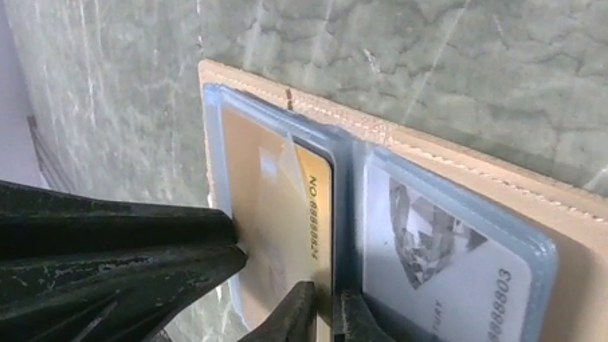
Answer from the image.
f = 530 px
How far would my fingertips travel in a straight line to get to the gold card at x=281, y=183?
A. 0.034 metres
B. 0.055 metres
A.
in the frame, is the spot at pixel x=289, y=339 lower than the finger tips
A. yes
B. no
A.
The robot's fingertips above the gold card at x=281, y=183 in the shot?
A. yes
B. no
B.
